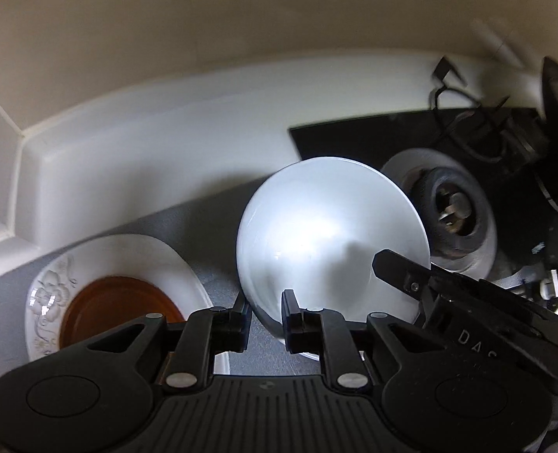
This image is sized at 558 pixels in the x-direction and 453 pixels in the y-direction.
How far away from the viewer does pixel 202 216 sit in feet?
1.00

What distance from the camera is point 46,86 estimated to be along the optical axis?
0.23 m

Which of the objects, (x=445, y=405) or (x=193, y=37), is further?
(x=193, y=37)

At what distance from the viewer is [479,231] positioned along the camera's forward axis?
0.984ft

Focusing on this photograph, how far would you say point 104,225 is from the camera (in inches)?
11.58

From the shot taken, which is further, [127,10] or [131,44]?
[131,44]

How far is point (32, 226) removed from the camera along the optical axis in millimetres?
274

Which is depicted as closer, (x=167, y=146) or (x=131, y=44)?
(x=131, y=44)

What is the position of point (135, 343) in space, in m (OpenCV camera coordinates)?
(-0.041, 0.034, 0.072)

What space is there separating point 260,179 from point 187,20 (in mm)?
206

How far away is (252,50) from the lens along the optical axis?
1.044 feet

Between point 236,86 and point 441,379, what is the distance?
38.5 centimetres

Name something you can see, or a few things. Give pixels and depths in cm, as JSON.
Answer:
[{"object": "white plate", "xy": [56, 278], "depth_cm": 23.2}, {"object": "brown dish", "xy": [115, 310], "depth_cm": 24.6}, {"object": "grey mat", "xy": [209, 220], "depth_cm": 30.5}]

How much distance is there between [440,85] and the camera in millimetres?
430

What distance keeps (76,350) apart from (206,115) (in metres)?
0.35

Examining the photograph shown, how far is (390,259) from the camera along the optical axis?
15.9 cm

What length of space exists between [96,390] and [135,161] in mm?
332

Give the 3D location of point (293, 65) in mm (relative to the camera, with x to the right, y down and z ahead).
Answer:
(21, -217, 348)
